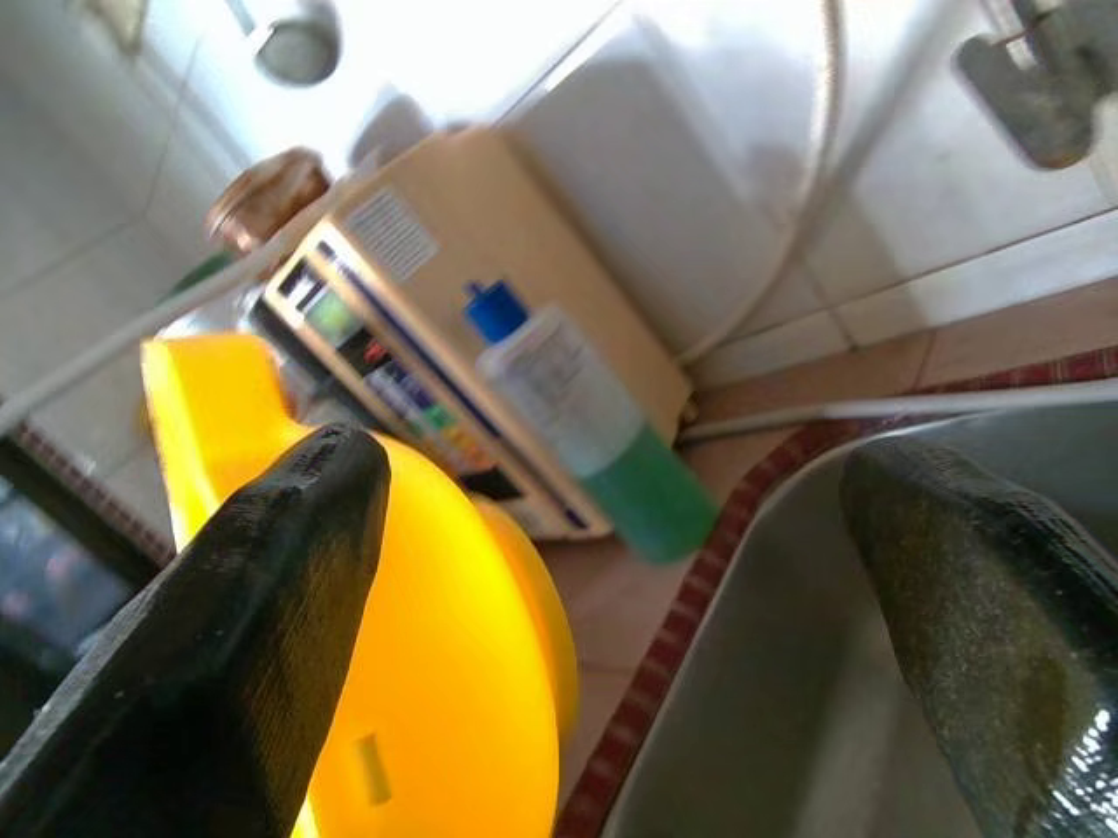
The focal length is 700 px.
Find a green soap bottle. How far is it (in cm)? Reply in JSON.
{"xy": [584, 437], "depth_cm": 39.8}
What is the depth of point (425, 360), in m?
0.435
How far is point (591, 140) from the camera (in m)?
0.487
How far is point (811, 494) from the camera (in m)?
0.437
